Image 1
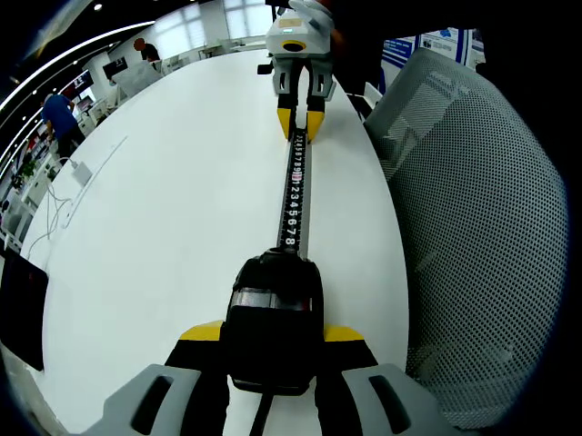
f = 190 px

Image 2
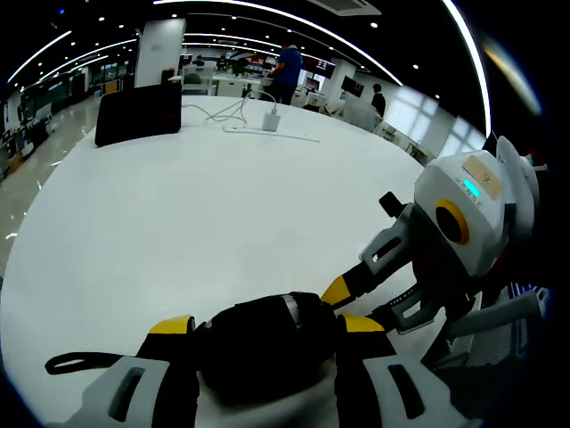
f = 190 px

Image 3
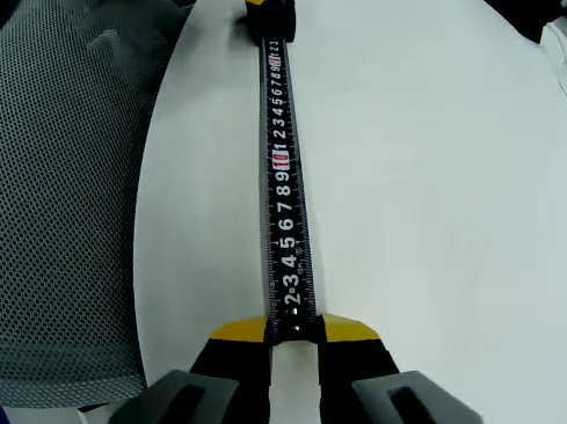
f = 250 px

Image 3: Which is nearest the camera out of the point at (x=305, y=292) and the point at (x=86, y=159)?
the point at (x=305, y=292)

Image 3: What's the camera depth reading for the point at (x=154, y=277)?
~15 centimetres

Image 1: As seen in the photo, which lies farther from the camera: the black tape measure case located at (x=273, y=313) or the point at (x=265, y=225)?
the point at (x=265, y=225)

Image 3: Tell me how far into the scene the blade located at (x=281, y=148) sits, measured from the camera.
~14 centimetres

